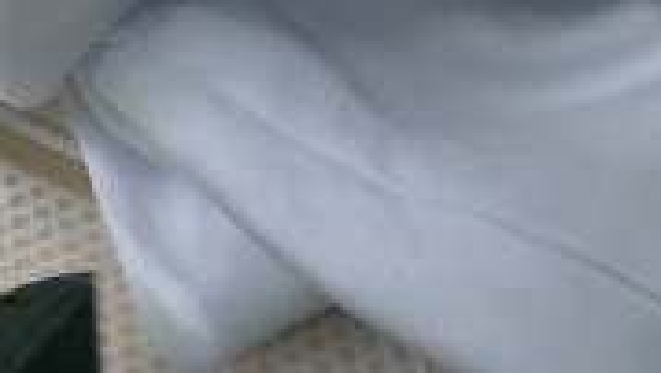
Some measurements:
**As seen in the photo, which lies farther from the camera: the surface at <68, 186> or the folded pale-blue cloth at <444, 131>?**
surface at <68, 186>

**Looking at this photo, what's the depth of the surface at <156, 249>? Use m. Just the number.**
0.104

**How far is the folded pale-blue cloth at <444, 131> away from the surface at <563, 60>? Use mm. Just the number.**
17

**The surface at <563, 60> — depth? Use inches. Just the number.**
3.8

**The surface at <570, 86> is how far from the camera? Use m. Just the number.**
0.096

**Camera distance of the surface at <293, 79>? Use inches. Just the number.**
3.9

